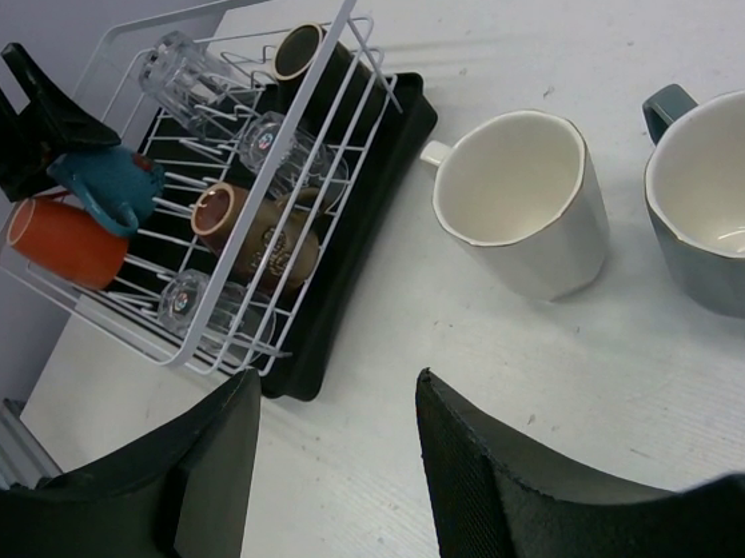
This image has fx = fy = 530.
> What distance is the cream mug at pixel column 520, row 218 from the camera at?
approximately 0.324 meters
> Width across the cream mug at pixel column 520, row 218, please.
approximately 0.079 meters
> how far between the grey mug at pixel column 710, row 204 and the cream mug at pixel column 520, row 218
approximately 0.098 meters
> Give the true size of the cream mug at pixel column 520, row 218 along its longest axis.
approximately 0.116 meters
